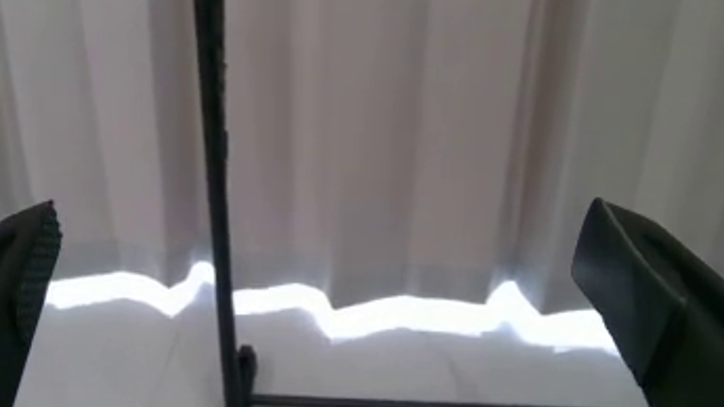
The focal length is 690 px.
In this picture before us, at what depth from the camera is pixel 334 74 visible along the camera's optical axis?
122.1cm

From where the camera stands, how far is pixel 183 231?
1338 mm

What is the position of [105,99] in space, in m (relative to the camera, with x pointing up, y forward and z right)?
(0.187, 1.189, -0.458)

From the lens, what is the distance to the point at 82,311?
50.09 inches

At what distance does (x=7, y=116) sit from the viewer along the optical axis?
3.975 ft

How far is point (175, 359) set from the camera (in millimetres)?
1180

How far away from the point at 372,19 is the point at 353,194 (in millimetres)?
316

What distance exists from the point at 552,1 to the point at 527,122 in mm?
205

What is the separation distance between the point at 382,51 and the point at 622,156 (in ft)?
1.504

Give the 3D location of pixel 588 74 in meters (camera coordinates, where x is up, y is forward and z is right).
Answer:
(0.210, 1.202, 0.365)

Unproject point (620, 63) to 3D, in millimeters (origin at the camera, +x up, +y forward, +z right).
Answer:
(225, 1199, 413)

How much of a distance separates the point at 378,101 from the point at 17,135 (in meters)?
0.675

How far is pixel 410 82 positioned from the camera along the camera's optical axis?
122.8 centimetres

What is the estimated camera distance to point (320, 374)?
3.902ft

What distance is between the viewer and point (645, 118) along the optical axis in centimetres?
124.0

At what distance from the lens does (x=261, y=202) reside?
134.0 centimetres

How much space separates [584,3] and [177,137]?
721mm

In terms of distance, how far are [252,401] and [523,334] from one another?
53.0 centimetres
